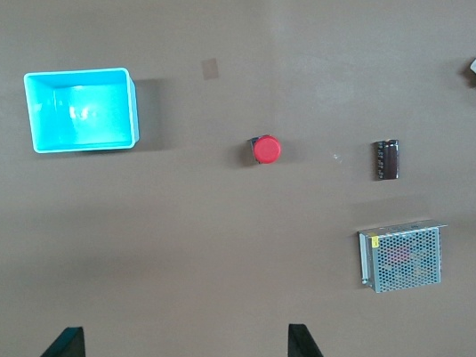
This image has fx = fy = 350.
Q1. Reading the photo as a north-up map, which of the red button at (267, 146) or the metal power supply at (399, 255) would you reach first when walking in from its southern edge?
(A) the metal power supply
(B) the red button
A1. (A)

Q2. If something is placed just left of the metal power supply in the picture, is it on the side of the metal power supply that faces the red button at (267, 146)?
(A) no
(B) yes
A2. (B)

Q3. A case fits the metal power supply snugly. Would there be room to spare if the red button at (267, 146) were put in it instead?
(A) yes
(B) no
A3. (A)

Q4. With only leftward moves allowed in the camera's view, which of the metal power supply or the red button at (267, 146) should be moved to close the gap between them?
(A) the red button
(B) the metal power supply
A4. (B)

Q5. Suppose the image is a map with north at the bottom. Is the metal power supply north of the red button at (267, 146)?
(A) no
(B) yes
A5. (B)

Q6. If your backpack had only a little room left, which would be harder to squeeze in: the red button at (267, 146) or the metal power supply?
(A) the red button
(B) the metal power supply
A6. (B)

